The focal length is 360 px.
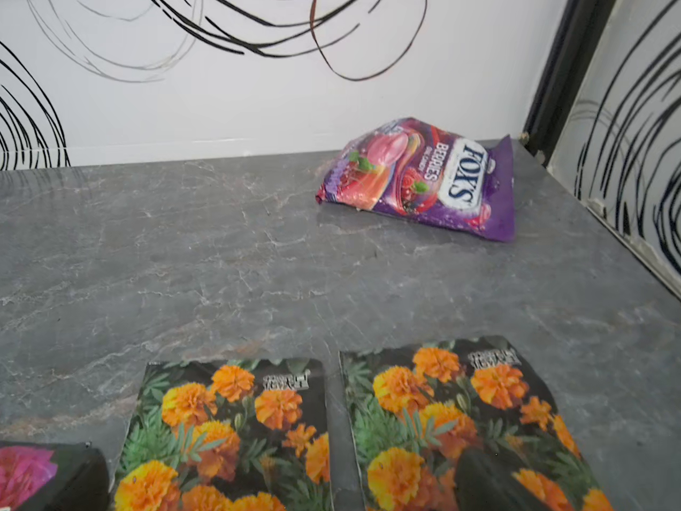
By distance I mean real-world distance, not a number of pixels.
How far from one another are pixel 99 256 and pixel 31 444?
0.523 ft

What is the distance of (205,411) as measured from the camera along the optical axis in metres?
0.196

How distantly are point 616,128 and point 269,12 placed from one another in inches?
14.58

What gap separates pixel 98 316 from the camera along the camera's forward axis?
0.244m

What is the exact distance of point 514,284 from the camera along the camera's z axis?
0.921 ft

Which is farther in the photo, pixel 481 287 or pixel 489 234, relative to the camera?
pixel 489 234

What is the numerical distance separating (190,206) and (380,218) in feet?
0.625

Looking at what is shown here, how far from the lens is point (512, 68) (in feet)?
1.480

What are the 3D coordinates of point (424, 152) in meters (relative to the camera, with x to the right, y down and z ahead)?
(0.076, -0.091, 0.359)

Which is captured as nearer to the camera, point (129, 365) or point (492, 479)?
point (492, 479)

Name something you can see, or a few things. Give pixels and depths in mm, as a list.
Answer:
- marigold packets (224, 468): 175 mm

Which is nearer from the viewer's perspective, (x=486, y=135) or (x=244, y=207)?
(x=244, y=207)

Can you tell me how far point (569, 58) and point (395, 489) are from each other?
443 millimetres

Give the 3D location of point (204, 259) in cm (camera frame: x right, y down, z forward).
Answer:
(-11.8, 0.3, 29.4)

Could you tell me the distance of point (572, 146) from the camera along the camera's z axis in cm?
46.2

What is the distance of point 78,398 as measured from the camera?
0.650ft

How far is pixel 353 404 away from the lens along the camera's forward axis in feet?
0.671

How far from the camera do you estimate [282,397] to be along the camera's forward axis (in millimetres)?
205
